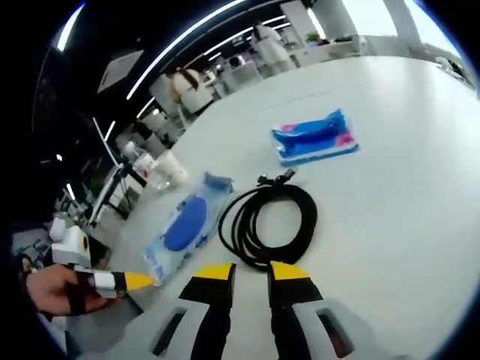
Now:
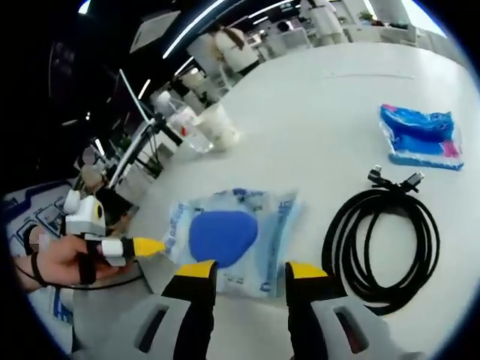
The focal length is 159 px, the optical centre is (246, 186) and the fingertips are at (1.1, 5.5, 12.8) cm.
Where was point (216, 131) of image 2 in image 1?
[168, 172]
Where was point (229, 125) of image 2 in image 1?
[178, 166]
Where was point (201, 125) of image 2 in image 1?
[157, 168]
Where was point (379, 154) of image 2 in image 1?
[274, 164]
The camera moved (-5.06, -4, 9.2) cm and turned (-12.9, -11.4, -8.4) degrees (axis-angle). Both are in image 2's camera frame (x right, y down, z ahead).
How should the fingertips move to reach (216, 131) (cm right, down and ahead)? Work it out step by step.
In image 1: (168, 172)
Lens distortion: small
Corrected for the turn = (168, 172) rotated by (12.9, 11.4, 8.4) degrees = (207, 128)
Shift in x = 207 - 216 = -9 px, too small to triangulate
Depth by eye ~ 27.2 cm
Right of the camera ~ -5.5 cm
Down from the camera ~ -9.9 cm
Offset = (right, down, depth) - fingertips = (-5.5, -9.9, 27.2) - (1.1, 5.5, 12.8) = (-6.6, -15.4, 14.4) cm
Would closing now pinch that exact spot? no
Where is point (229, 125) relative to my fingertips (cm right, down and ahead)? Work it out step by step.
In image 1: (178, 166)
Lens distortion: too large to triangulate
Depth by eye ~ 28.1 cm
Right of the camera ~ -3.3 cm
Down from the camera ~ -11.4 cm
Offset = (right, down, depth) - fingertips = (-3.3, -11.4, 28.1) - (1.1, 5.5, 12.8) = (-4.4, -16.9, 15.3) cm
Would closing now pinch that exact spot? no
